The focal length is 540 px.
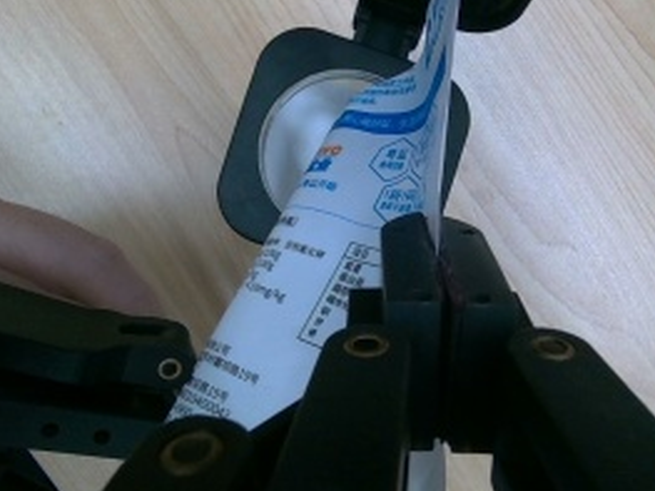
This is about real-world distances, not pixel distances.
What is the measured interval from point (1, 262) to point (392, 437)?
0.133m

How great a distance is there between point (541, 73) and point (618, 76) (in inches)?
1.60

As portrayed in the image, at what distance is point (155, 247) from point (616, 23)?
0.251 m

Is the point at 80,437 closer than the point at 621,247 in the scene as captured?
Yes

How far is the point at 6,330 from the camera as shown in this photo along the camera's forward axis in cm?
11.3

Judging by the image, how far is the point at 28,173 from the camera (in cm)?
26.0

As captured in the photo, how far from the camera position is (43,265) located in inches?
6.01

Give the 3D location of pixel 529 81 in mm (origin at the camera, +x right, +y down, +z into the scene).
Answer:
(100, -82, 259)

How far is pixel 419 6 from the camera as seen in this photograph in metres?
0.166

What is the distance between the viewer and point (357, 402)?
0.063m

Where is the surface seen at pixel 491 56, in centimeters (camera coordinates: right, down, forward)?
(8.1, -9.3, 25.8)

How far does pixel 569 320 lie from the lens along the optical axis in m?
0.261

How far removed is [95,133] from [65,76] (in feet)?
0.096

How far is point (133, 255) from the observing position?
0.260 m

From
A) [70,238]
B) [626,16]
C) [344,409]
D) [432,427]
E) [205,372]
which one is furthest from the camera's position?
[626,16]

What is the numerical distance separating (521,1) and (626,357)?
196 mm

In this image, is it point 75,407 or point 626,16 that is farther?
point 626,16

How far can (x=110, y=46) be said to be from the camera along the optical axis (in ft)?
0.850

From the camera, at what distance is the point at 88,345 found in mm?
117

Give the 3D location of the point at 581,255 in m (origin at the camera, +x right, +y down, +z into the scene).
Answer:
(0.128, 0.005, 0.260)

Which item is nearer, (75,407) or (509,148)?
(75,407)

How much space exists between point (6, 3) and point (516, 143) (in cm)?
24.5

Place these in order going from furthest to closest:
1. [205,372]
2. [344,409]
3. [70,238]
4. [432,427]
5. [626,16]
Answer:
[626,16] → [70,238] → [205,372] → [432,427] → [344,409]
